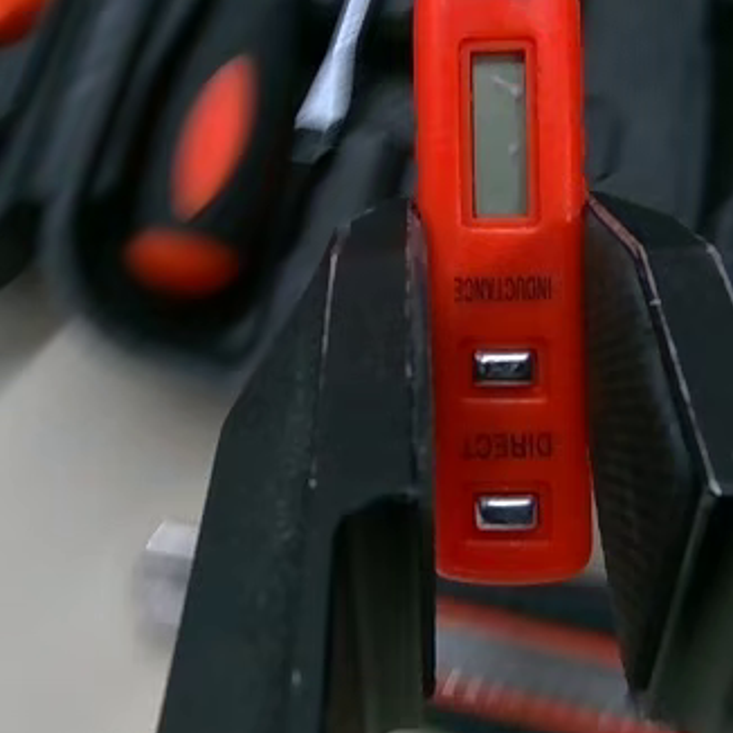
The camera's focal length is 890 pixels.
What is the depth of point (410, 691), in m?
0.062
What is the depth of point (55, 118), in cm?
20.4
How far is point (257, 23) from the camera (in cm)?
20.4
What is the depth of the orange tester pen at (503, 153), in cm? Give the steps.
Real size ≈ 1.7 cm
Edges: (416, 155), (582, 152)
Size in pixels = √((582 - 416)² + (155 - 152)²) = 166 px
Depth = focal length · real size / size in pixels = 890 · 1.7 / 166 = 9.1 cm
